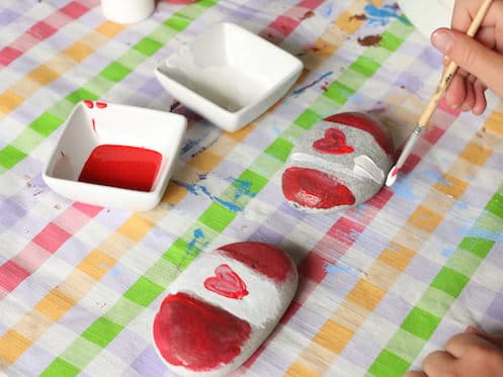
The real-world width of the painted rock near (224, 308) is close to 5.7 cm.
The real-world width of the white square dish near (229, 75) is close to 7.6 cm.
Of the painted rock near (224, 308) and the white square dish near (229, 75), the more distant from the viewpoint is the white square dish.
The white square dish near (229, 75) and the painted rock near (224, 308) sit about 21.8 cm from each other.
